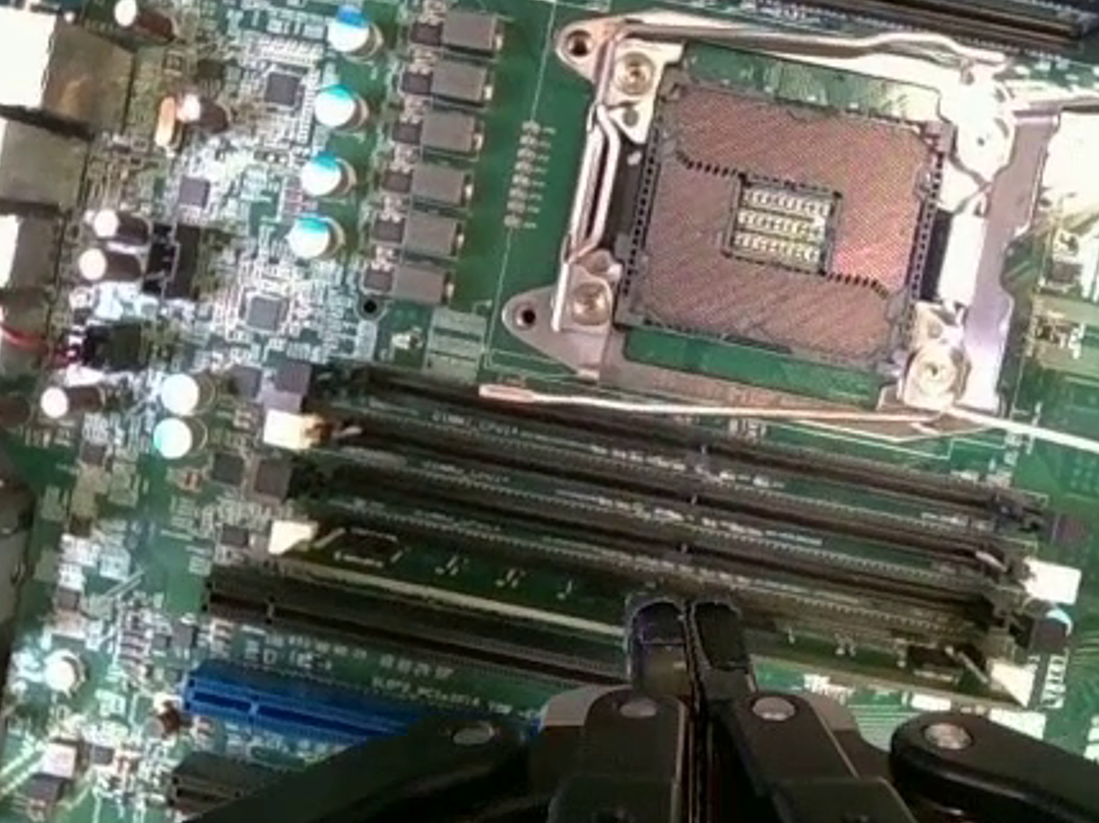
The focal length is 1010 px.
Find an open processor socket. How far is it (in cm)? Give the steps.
Location: (782, 208)
Opposite edges: (923, 423), (976, 50)
Size in pixels = √((976 - 923)² + (423 - 50)²) = 377 px
Actual size ≈ 7.4 cm
Distance from the camera = focal length · actual size / size in pixels = 1010 · 7.4 / 377 = 19.8 cm
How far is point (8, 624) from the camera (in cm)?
21.1
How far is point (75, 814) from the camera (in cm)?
21.2
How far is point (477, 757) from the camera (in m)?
0.095
